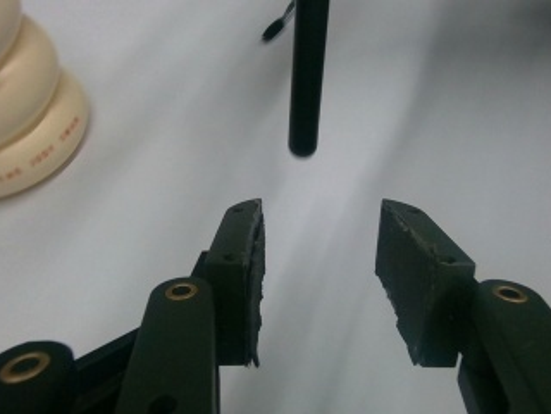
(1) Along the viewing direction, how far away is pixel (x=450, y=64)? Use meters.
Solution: The camera is 0.258 meters from pixel (x=450, y=64).
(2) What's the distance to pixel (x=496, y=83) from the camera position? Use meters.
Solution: Maybe 0.247 meters.
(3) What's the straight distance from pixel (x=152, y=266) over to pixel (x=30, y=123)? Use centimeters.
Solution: That's roughly 9.7 centimeters.
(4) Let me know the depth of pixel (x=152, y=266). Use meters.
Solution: 0.194 meters or so.
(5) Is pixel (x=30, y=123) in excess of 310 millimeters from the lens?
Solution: nope
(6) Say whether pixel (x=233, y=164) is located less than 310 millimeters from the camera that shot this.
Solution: yep
